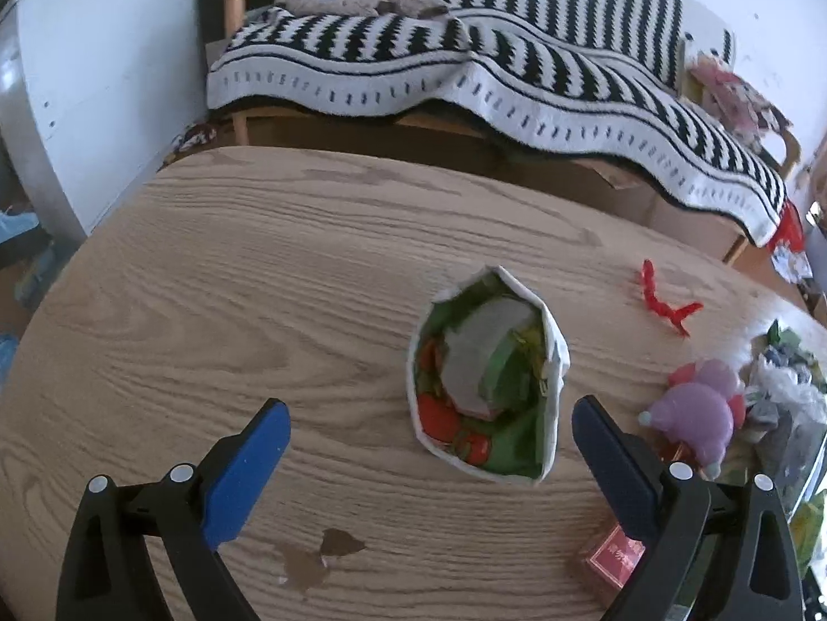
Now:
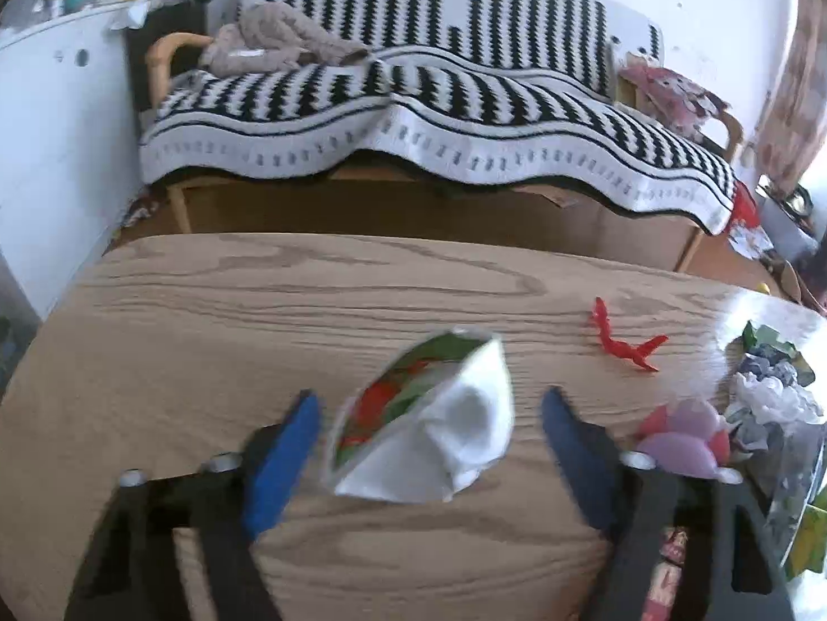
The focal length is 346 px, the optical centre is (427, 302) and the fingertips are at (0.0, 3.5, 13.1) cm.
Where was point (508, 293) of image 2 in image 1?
[569, 240]
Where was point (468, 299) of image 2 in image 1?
[533, 237]
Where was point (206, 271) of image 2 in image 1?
[289, 179]
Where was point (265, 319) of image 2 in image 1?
[349, 224]
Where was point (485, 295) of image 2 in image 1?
[549, 237]
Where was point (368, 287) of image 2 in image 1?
[448, 212]
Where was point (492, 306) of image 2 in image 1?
[553, 247]
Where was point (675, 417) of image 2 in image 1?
[701, 373]
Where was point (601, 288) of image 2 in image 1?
[650, 255]
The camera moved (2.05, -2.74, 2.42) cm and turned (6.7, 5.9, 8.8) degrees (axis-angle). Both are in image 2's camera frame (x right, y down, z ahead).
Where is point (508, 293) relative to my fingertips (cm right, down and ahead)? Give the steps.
Match in image 1: (569, 240)
Lens distortion: too large to triangulate
Depth by eye ~ 24.9 cm
Right of the camera ~ 6.0 cm
Down from the camera ~ -0.7 cm
Offset = (right, down, depth) - fingertips = (6.0, -0.7, 24.9) - (0.0, 3.5, 13.1) = (6.0, -4.2, 11.8) cm
If I closed now, would that point be between the fingertips? no
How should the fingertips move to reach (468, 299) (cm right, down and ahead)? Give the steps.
Match in image 1: (533, 237)
Lens distortion: too large to triangulate
Depth by eye ~ 24.1 cm
Right of the camera = (x - centre x) * depth / focal length = (468 - 427) * 24.1 / 346 = 2.9 cm
Down from the camera = (y - centre y) * depth / focal length = (299 - 302) * 24.1 / 346 = -0.2 cm
Offset = (right, down, depth) - fingertips = (2.9, -0.2, 24.1) - (0.0, 3.5, 13.1) = (2.9, -3.7, 11.0) cm
If I closed now, would that point be between the fingertips? no
